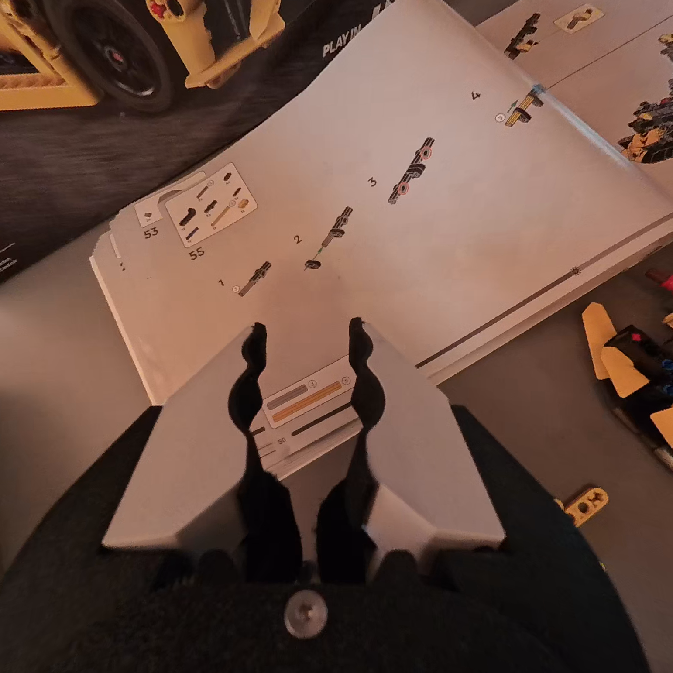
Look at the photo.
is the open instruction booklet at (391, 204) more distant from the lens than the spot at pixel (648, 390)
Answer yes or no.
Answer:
yes
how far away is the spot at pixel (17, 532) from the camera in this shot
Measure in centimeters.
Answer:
Its depth is about 16.9 centimeters.
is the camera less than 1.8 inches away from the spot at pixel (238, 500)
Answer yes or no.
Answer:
no
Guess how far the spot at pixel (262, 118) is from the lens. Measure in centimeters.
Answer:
I'd estimate 25.6 centimeters.
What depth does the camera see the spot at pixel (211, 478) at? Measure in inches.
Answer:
Roughly 2.7 inches.
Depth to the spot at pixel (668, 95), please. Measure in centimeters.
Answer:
23.8 centimeters or so.
